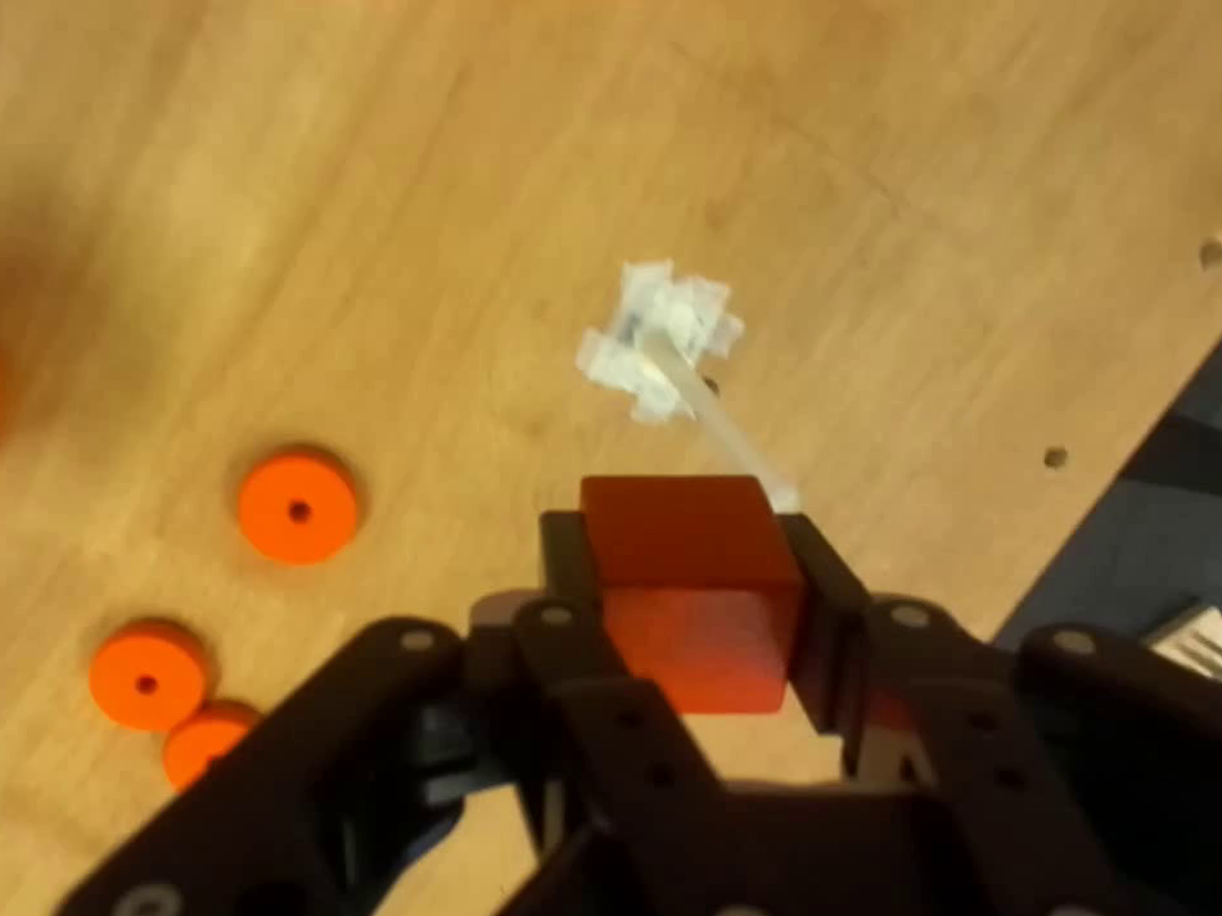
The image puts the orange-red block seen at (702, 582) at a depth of 141 mm.
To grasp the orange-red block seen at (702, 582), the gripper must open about 31 mm.
